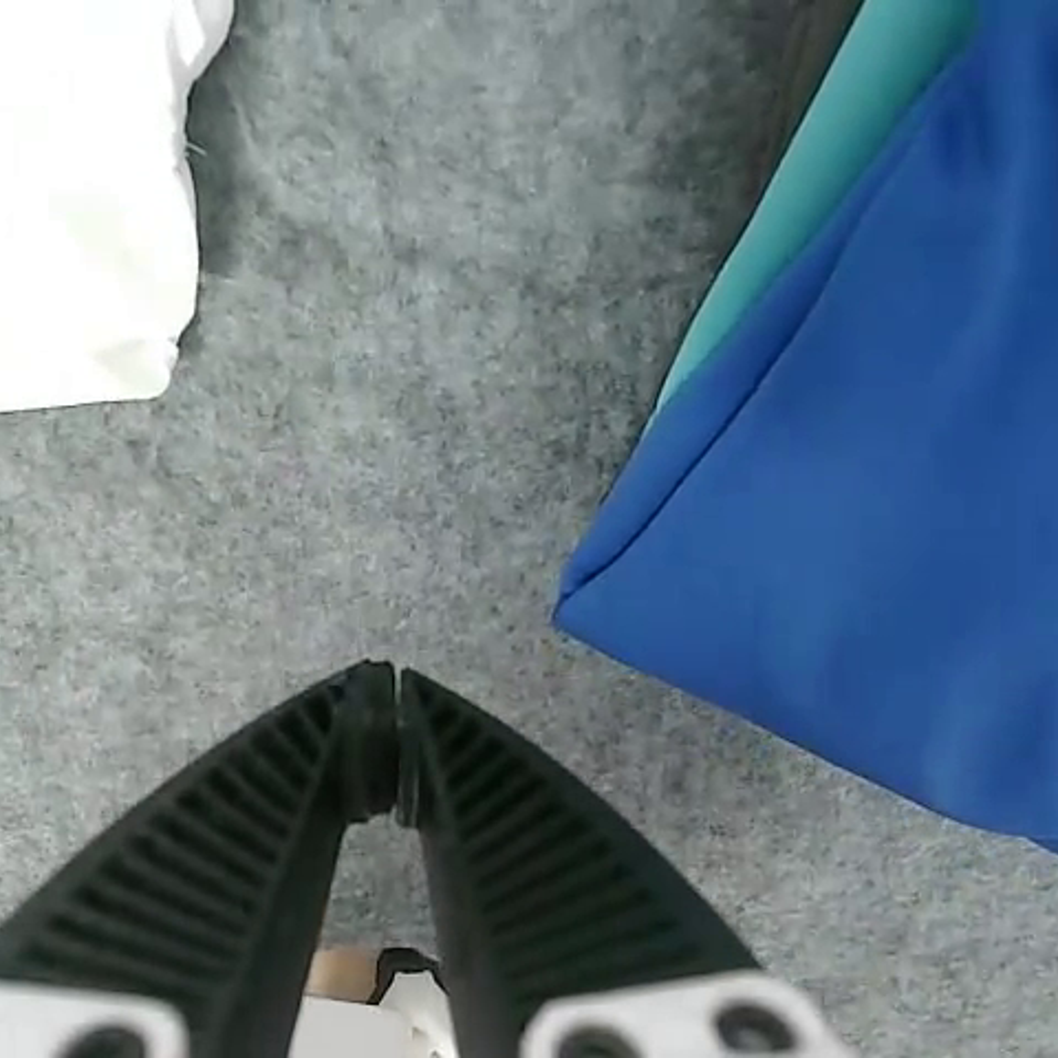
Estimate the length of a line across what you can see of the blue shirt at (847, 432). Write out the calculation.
True size ≈ 12.6 cm
Edge pixels: (847, 42), (847, 770)
Size in the image = 770 - 42 = 728 px
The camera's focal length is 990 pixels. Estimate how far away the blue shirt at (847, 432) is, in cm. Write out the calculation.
Distance from the camera = focal length · true size / size in the image = 990 · 12.6 / 728 = 17.1 cm
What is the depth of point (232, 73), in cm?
19.7
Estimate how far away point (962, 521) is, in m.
0.164
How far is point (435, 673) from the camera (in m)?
0.245
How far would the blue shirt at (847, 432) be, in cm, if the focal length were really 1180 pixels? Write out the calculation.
Distance from the camera = focal length · true size / size in the image = 1180 · 12.6 / 728 = 20.4 cm
